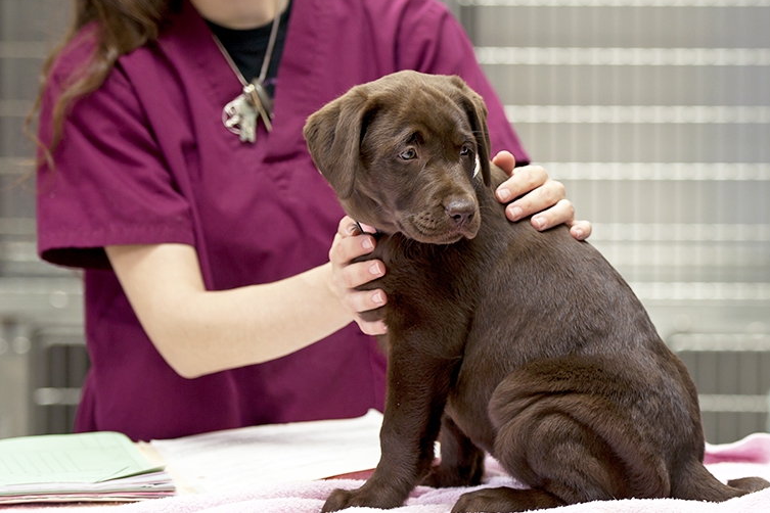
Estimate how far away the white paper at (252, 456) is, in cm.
167.5
